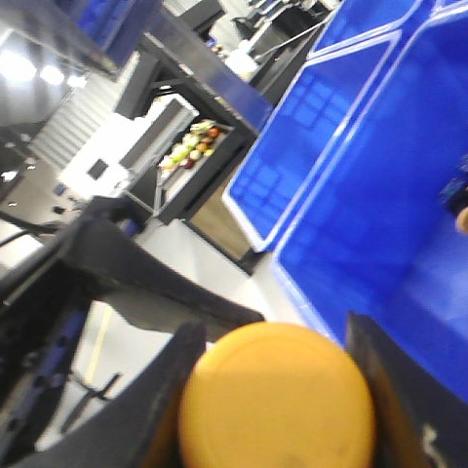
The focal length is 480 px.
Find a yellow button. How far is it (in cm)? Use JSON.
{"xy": [277, 397], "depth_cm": 8.9}
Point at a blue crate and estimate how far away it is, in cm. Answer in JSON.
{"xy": [286, 160], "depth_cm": 94.4}
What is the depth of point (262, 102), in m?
0.98
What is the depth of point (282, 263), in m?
0.55
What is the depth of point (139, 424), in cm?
7.3
